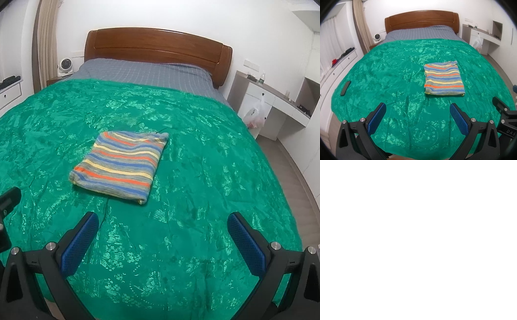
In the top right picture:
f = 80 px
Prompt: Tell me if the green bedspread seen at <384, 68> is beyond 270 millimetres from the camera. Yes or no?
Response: yes

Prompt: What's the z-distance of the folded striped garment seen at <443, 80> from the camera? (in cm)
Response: around 34.5 centimetres

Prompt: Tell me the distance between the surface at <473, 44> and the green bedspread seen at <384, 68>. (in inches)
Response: around 68.7 inches

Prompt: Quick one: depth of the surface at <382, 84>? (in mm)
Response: around 395 millimetres

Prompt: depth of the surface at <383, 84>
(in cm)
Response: around 39.1 centimetres

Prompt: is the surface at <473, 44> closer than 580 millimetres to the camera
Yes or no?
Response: no

